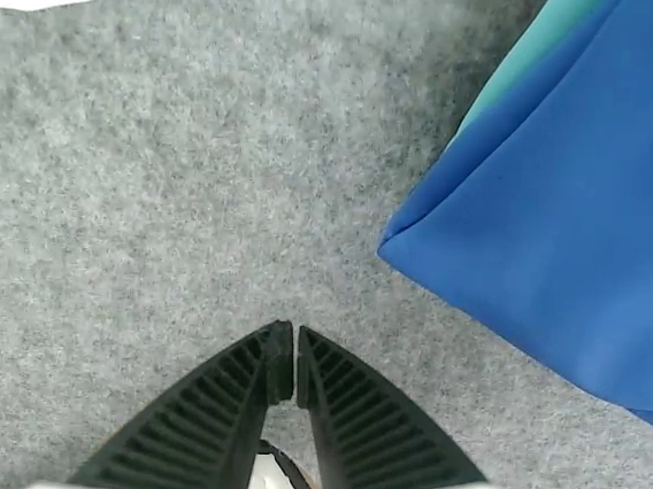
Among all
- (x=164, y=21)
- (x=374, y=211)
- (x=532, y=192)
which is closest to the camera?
(x=532, y=192)

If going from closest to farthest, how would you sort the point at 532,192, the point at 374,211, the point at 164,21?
the point at 532,192 < the point at 164,21 < the point at 374,211

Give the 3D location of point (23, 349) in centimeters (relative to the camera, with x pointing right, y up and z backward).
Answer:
(-13.6, -4.7, -23.3)

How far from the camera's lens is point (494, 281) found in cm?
16.1

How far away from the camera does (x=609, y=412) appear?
0.245m

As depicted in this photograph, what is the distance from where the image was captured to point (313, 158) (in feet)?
0.659

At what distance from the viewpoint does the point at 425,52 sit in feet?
0.612

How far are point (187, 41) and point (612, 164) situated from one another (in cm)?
14.3

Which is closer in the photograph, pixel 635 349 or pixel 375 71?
pixel 635 349

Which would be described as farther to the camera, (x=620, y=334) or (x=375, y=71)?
(x=375, y=71)

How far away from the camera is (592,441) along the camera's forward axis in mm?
251

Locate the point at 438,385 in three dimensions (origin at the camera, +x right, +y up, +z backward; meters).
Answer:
(0.052, -0.065, -0.239)

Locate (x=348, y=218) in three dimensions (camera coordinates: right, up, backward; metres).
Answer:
(0.009, 0.010, -0.209)

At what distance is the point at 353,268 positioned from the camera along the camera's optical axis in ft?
0.712

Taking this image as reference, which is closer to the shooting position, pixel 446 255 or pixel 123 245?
pixel 446 255

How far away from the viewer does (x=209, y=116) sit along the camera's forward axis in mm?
196

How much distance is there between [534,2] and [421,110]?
0.051 m

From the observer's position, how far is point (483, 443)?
9.87 inches

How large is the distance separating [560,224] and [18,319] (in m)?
0.219

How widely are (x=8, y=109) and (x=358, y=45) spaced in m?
0.132

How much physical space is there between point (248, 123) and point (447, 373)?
0.141 metres

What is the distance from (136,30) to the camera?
18.5 cm

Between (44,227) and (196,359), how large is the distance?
8.4cm
